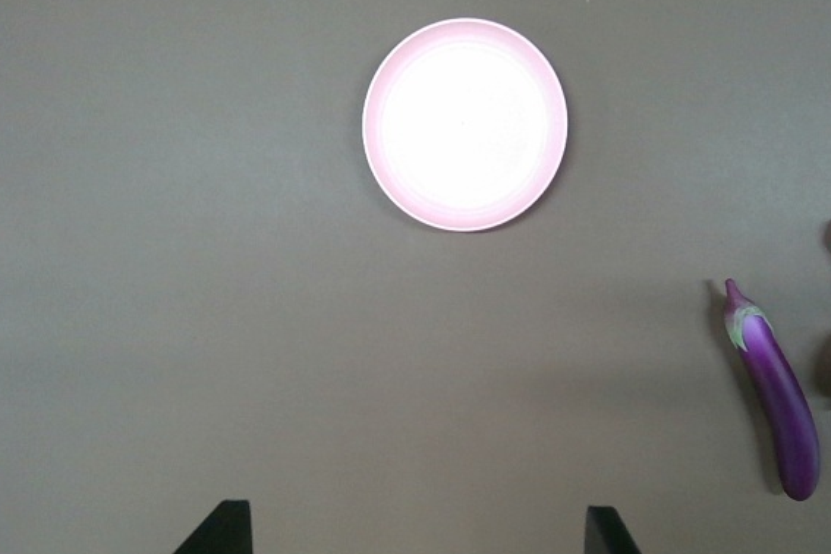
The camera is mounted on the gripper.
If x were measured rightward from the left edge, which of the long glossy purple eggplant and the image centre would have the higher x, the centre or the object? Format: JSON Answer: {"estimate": "the object"}
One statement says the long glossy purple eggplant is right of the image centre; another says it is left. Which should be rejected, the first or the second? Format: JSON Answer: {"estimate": "the second"}
